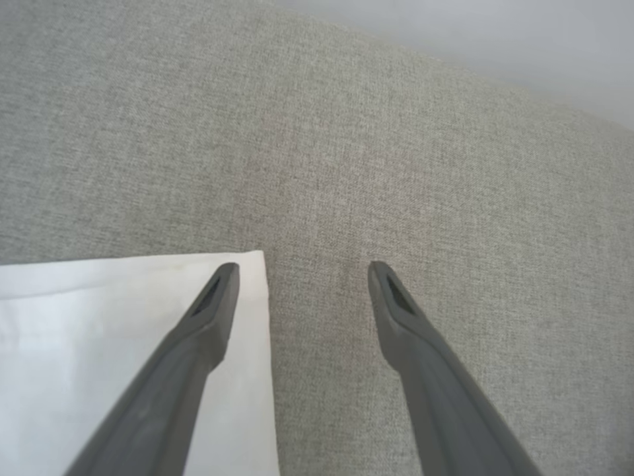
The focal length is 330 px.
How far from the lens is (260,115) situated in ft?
0.475

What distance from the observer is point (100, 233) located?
0.117 m

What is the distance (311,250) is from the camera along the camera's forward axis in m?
0.134

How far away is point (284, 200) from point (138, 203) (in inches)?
2.22

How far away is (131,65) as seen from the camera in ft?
0.449

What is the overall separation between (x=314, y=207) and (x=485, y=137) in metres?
0.106

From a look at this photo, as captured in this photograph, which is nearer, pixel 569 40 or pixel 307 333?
pixel 307 333

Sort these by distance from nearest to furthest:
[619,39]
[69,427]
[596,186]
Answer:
[69,427] → [596,186] → [619,39]

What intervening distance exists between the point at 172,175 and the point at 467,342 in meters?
0.143

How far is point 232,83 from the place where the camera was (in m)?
0.146

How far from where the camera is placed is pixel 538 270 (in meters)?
0.160

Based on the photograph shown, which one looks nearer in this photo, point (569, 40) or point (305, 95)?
point (305, 95)

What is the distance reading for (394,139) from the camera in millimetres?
159

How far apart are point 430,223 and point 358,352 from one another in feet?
0.218

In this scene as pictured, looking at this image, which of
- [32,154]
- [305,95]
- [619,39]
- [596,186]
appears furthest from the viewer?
[619,39]

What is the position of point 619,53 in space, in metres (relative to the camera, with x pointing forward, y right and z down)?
(0.257, 0.251, -0.153)

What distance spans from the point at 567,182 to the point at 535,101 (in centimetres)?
5.4

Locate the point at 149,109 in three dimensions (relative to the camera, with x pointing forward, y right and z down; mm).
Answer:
(133, -70, -54)

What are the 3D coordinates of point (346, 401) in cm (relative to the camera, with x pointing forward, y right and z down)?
(12.4, 1.1, 6.2)

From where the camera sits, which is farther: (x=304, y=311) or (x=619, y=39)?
(x=619, y=39)

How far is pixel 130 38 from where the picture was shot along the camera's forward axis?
0.141 metres

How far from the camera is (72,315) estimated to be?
10.5 centimetres

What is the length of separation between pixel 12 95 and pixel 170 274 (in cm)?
9.7
